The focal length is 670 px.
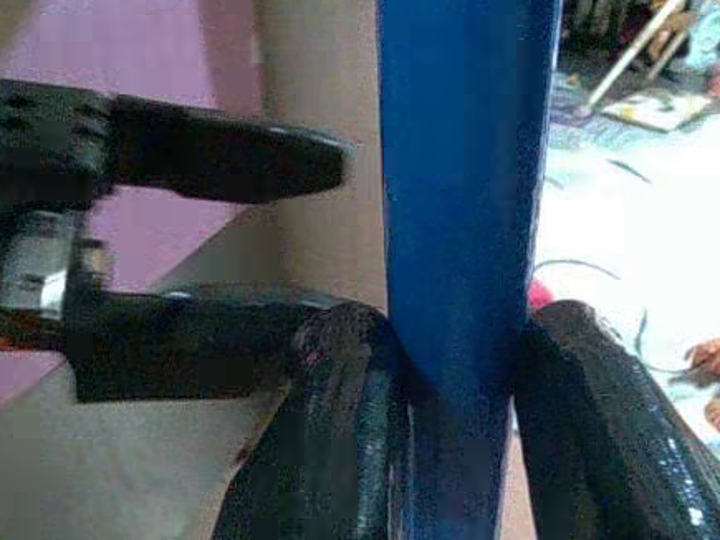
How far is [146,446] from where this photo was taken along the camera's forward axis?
85.0cm

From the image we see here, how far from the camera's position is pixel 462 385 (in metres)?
0.093

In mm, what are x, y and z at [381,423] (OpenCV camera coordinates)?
(2, 17, 71)

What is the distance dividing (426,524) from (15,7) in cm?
11.3

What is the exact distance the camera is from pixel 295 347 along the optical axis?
87 millimetres

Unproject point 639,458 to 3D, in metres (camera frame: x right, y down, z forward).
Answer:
(0.027, 0.018, 0.061)

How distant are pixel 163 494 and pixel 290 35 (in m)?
0.661

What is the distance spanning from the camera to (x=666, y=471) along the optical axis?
0.059 m

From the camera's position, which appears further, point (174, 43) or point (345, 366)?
point (174, 43)

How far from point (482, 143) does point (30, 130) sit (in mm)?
121

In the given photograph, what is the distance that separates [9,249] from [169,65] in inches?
25.94

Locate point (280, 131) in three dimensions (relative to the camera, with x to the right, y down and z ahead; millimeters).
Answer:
(-24, -42, 206)

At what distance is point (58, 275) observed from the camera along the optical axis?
14.0 cm

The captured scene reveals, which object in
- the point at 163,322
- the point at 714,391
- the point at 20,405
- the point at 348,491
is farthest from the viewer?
the point at 714,391

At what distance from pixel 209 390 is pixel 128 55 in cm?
61.9

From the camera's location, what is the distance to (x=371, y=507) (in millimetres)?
61

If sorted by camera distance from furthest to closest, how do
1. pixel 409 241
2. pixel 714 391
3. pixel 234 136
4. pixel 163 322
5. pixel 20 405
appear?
1. pixel 714 391
2. pixel 20 405
3. pixel 234 136
4. pixel 163 322
5. pixel 409 241

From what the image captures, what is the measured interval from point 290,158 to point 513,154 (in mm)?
139

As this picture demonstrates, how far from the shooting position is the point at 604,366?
76mm

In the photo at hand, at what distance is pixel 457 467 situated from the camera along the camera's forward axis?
10.2 cm

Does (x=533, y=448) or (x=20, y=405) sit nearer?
(x=533, y=448)

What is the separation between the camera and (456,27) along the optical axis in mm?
70
